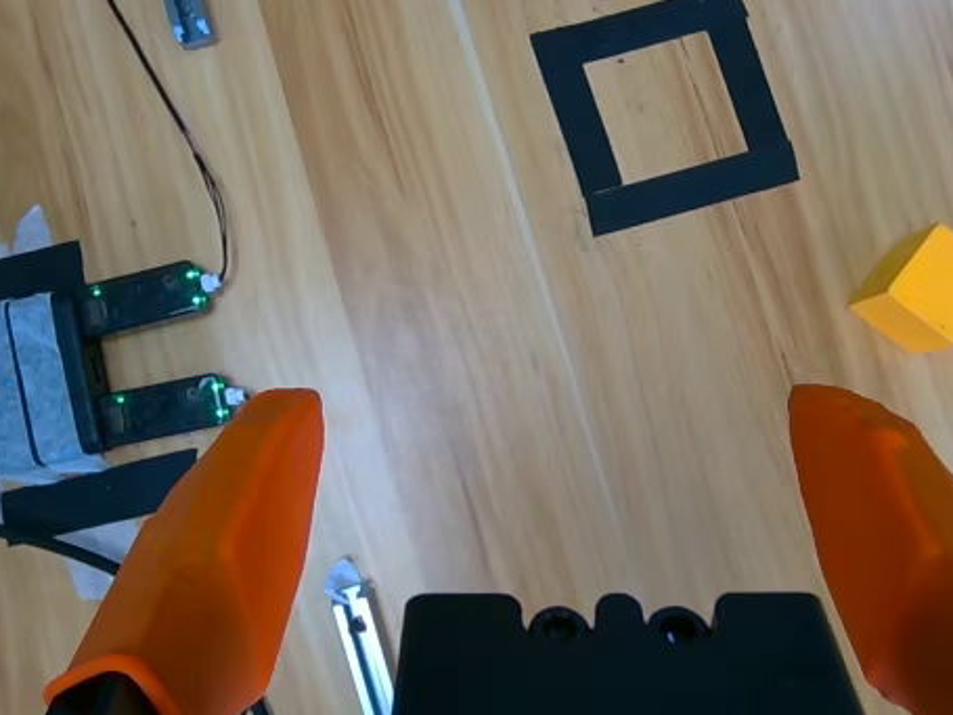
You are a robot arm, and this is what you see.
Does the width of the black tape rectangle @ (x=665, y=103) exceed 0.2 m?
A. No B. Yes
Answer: A.
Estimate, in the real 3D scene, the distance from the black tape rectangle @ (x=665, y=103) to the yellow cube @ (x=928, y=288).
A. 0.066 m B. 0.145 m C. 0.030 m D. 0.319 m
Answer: B.
